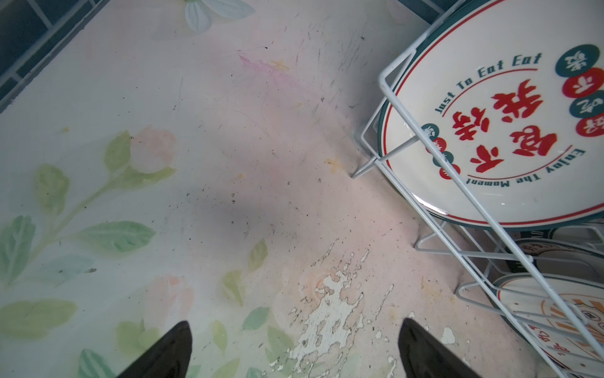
- Camera-to-point 280,304 range?
- 20.6 cm
- Camera-to-point 510,58 range?
- 17.0 cm
- Camera-to-point 526,171 range?
- 19.4 cm
- Camera-to-point 405,232 range?
- 26.4 cm
- Camera-to-point 525,148 range?
- 18.8 cm
- Camera-to-point 295,350 range?
- 20.1 cm
- Distance, point 510,58 to point 295,350?
- 29.5 cm
